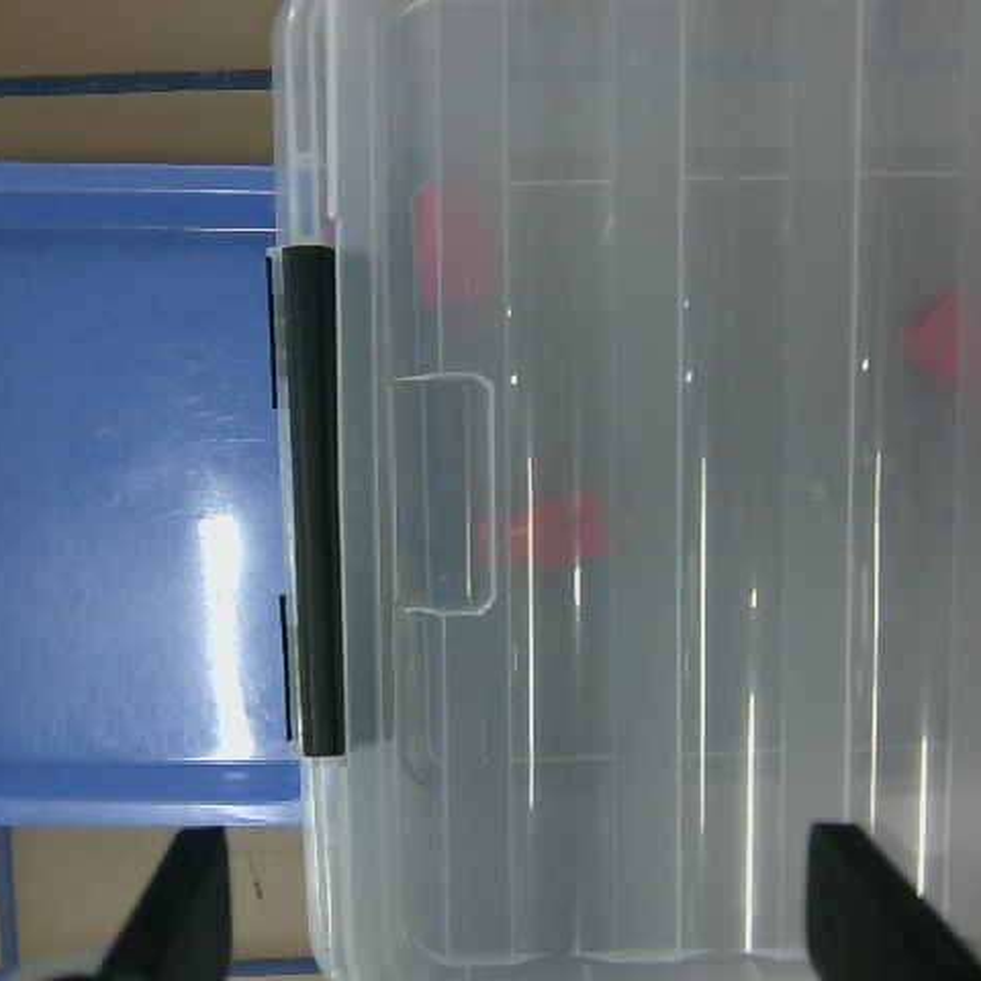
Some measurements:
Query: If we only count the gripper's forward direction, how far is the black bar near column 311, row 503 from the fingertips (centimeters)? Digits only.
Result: 17.1
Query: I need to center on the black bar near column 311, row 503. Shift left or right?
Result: left
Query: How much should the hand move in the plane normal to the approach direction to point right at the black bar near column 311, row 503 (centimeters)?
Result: left: 6.1, up: 3.6
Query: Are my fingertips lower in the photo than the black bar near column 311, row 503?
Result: yes
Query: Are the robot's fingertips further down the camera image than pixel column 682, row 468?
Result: yes
